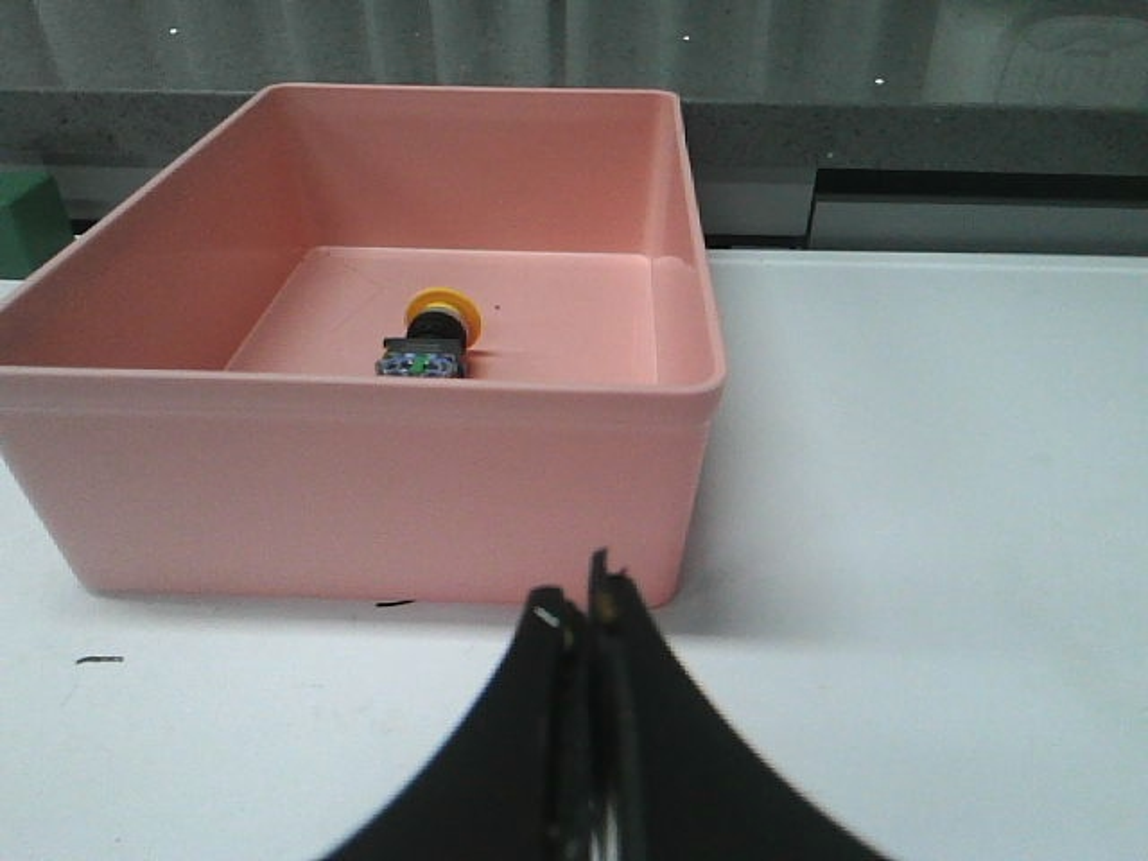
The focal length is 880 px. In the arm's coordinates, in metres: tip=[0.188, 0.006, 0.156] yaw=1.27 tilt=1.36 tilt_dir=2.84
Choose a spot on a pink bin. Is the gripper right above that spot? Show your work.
Pink bin: pixel (359, 465)
Going straight down, the gripper lands: below the picture
Offset right in the picture ≈ -0.071 m
Offset up in the picture ≈ 0.148 m
Picture right, in the arm's axes = (cos(yaw), sin(yaw)) = (cos(1.27), sin(1.27)) = (0.296, 0.955)
Picture up, in the arm's axes = (-sin(yaw), cos(yaw)) = (-0.955, 0.296)
Move = offset right · picture right + offset up · picture up = -0.071 · (0.296, 0.955) + 0.148 · (-0.955, 0.296) = (-0.162, -0.024) m
Goal = tip + move = (0.188, 0.006) + (-0.162, -0.024) = (0.026, -0.018) m
Length of the move = √((-0.162)² + (-0.024)²) = 0.164 m
Lined up (within 0.02 m)? 0.164 ≥ 0.02, so no
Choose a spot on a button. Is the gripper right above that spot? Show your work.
Button: pixel (431, 339)
Going straight down, the gripper lands: below the picture
Offset right in the picture ≈ -0.069 m
Offset up in the picture ≈ 0.282 m
Picture right, in the arm's axes = (cos(yaw), sin(yaw)) = (cos(1.27), sin(1.27)) = (0.296, 0.955)
Picture up, in the arm's axes = (-sin(yaw), cos(yaw)) = (-0.955, 0.296)
Move = offset right · picture right + offset up · picture up = -0.069 · (0.296, 0.955) + 0.282 · (-0.955, 0.296) = (-0.290, 0.018) m
Goal = tip + move = (0.188, 0.006) + (-0.290, 0.018) = (-0.102, 0.024) m
Length of the move = √((-0.290)² + 0.018²) = 0.291 m
Lined up (within 0.02 m)? 0.291 ≥ 0.02, so no
